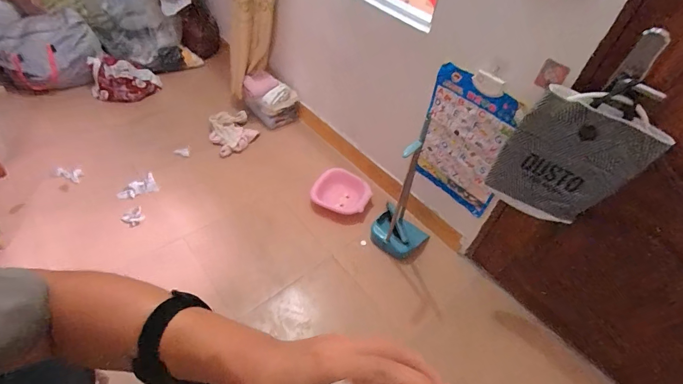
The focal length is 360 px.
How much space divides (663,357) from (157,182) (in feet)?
7.78

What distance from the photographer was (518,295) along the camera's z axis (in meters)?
1.55

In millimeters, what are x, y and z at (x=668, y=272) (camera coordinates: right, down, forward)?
(1048, 257, 1145)

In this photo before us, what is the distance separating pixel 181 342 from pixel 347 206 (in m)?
1.59

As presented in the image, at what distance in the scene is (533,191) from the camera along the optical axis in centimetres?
119.6

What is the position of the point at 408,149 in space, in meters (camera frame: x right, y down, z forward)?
(0.225, -0.142, 1.202)

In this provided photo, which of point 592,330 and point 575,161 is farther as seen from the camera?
point 592,330

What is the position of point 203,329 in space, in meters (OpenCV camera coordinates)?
(-0.117, 0.116, 0.303)

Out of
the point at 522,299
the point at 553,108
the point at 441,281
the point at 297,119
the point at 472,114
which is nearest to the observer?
the point at 553,108

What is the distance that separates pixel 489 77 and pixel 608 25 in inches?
13.92

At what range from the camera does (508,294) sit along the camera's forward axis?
5.166ft

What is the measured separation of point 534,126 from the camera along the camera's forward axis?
1.10m

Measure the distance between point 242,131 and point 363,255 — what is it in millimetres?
1073

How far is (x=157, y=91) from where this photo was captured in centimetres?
255.3

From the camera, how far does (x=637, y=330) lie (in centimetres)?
124.9

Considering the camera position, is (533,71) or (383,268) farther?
(383,268)

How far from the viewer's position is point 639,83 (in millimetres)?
916

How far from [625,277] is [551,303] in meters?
0.30

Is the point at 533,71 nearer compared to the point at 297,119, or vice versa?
the point at 533,71

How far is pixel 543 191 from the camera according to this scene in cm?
117.0

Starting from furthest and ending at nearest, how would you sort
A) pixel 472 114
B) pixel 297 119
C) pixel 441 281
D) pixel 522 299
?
pixel 297 119
pixel 441 281
pixel 522 299
pixel 472 114

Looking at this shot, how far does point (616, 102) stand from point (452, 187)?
2.221ft

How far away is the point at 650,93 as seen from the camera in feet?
2.96
